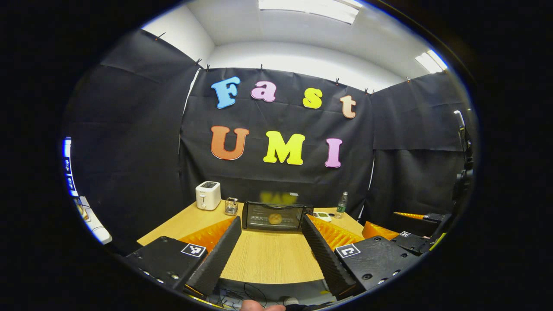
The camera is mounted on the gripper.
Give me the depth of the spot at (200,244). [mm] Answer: 74 millimetres.
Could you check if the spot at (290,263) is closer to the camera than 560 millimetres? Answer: Yes.
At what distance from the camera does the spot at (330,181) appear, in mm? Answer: 1069 millimetres.
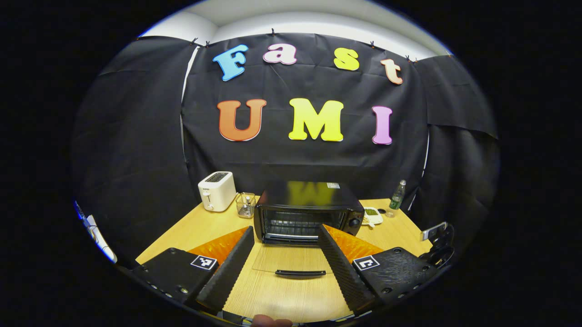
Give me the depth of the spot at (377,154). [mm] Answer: 780 millimetres.
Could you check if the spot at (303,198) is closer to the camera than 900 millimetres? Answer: Yes.
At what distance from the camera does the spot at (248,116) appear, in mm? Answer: 766 millimetres.
